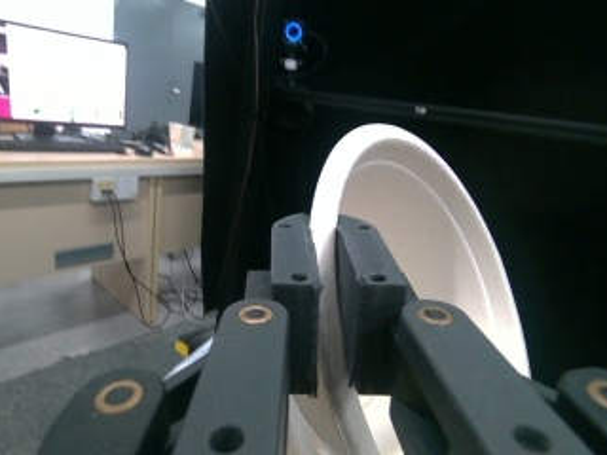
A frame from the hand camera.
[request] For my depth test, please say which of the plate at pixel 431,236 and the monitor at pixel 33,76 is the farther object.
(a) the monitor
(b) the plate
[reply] a
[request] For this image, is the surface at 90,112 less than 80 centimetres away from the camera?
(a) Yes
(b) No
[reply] b
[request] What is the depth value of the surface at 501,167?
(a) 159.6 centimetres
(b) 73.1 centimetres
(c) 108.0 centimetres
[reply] c
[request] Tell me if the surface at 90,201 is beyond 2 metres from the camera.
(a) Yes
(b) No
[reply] b
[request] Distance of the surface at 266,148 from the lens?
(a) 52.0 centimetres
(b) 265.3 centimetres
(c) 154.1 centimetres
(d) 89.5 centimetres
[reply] c
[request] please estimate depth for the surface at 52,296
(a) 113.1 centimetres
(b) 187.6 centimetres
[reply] b
